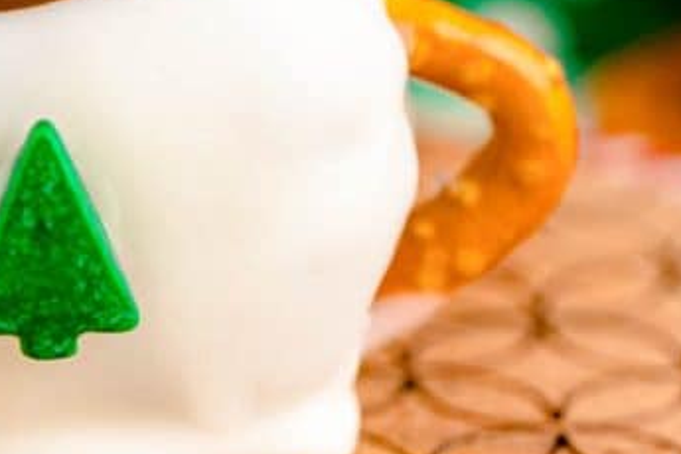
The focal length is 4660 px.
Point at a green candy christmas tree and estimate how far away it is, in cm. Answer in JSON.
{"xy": [46, 261], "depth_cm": 23.9}
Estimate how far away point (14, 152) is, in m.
0.242
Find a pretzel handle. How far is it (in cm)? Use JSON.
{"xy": [500, 162], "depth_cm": 26.2}
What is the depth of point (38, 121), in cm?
24.1
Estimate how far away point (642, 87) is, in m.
0.341
